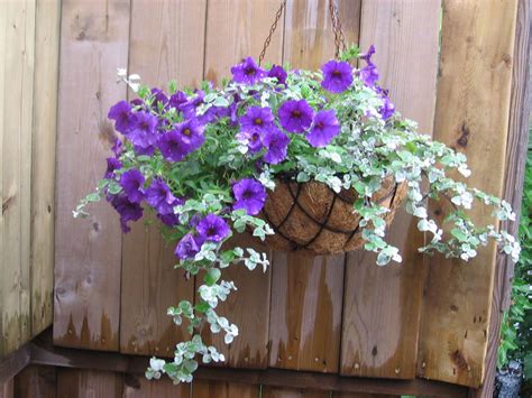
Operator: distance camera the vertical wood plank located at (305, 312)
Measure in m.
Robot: 1.893
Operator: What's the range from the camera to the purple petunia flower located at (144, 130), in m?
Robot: 1.527
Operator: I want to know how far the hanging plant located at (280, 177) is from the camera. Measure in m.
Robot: 1.542
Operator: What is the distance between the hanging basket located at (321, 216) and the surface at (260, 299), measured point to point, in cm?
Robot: 42.4
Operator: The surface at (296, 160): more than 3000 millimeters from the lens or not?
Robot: no
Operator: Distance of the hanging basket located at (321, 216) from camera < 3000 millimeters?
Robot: yes
